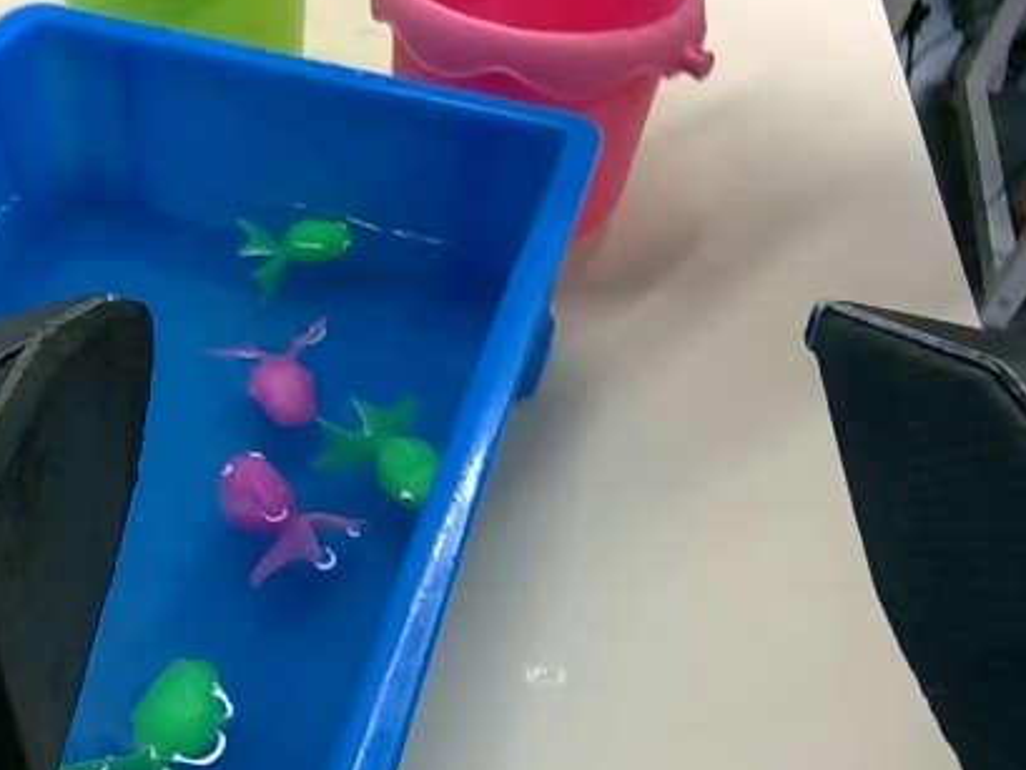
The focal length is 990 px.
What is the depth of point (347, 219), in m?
0.336
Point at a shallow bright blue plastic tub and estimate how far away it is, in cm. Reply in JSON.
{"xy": [84, 154], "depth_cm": 35.2}
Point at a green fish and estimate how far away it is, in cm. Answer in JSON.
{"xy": [312, 242], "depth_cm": 33.4}
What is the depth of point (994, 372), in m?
0.072
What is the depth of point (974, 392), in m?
0.072
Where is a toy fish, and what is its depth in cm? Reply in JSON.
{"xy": [257, 495], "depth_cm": 25.3}
